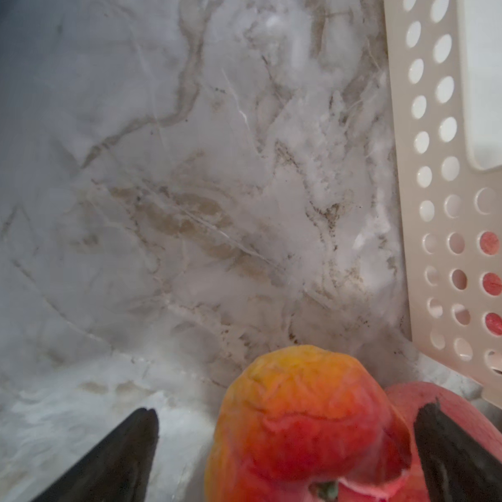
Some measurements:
[request] Using the camera on the wrist, should the hand be nudged up or down to point right at the basket at x=476, y=260?
[reply] Up
[request] Need depth of the basket at x=476, y=260 from the camera.
[reply] 111 millimeters
[request] How far do I need to slide sideways to line up with the basket at x=476, y=260?
[reply] 74 millimeters right
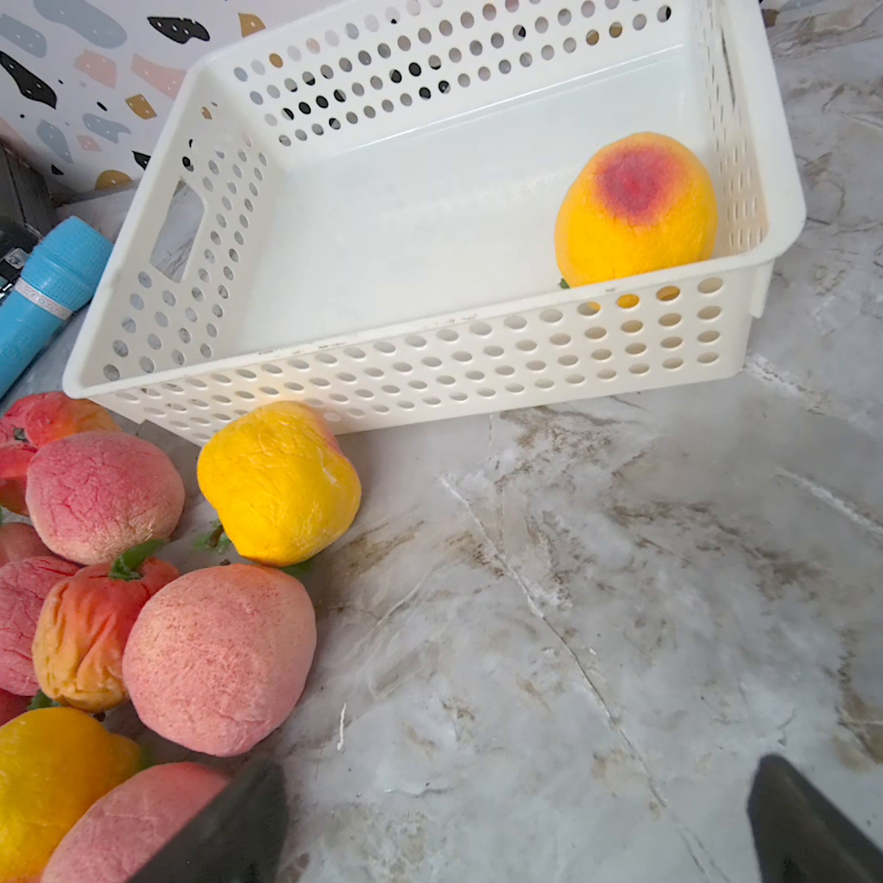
[request] Using the camera on the wrist, should the hand be nudged up or down to point right at the basket at x=425, y=335?
[reply] Up
[request] Need depth of the basket at x=425, y=335 from the camera.
[reply] 210 millimeters
[request] How far do I need to slide sideways to line up with the basket at x=425, y=335?
[reply] 38 millimeters left
